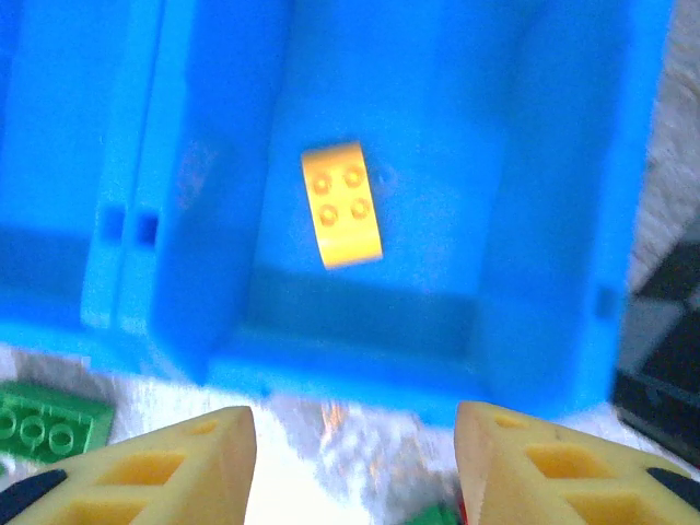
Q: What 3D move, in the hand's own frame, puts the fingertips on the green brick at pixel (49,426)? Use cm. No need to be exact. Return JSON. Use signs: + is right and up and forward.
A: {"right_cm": -16, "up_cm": -10, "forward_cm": 10}
